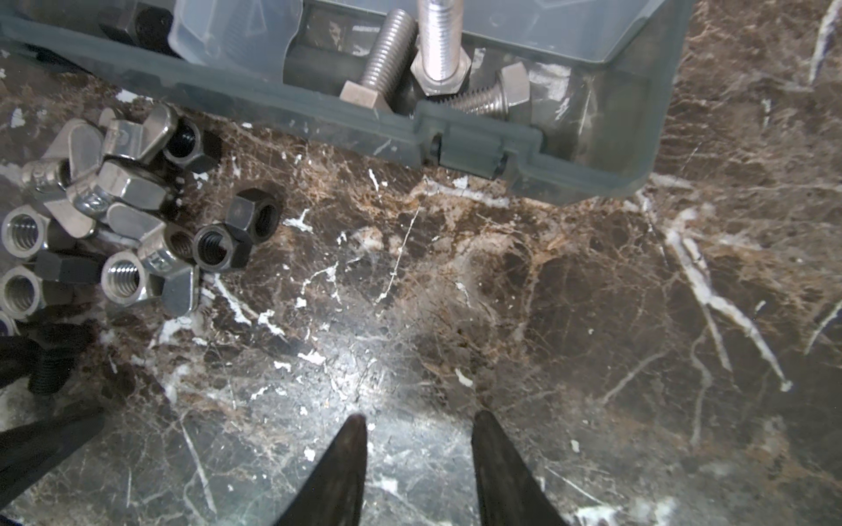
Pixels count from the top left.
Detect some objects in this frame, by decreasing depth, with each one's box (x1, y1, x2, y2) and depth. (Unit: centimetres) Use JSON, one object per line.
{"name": "silver hex nut", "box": [100, 251, 164, 306], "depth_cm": 14.7}
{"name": "black hex nut", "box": [193, 224, 252, 273], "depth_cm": 14.3}
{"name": "black hex nut", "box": [164, 117, 222, 174], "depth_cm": 13.8}
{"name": "silver hex nut", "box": [96, 160, 172, 210], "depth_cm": 13.1}
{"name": "black hex nut", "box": [97, 0, 178, 56], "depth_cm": 13.1}
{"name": "black hex nut", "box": [225, 188, 281, 244], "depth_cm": 12.7}
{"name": "silver hex bolt", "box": [340, 9, 417, 112], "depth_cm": 12.6}
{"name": "clear plastic box", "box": [168, 0, 303, 81], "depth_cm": 11.8}
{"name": "silver hex bolt", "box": [410, 0, 471, 96], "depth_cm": 11.8}
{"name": "silver hex bolt", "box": [442, 62, 532, 125], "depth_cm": 11.3}

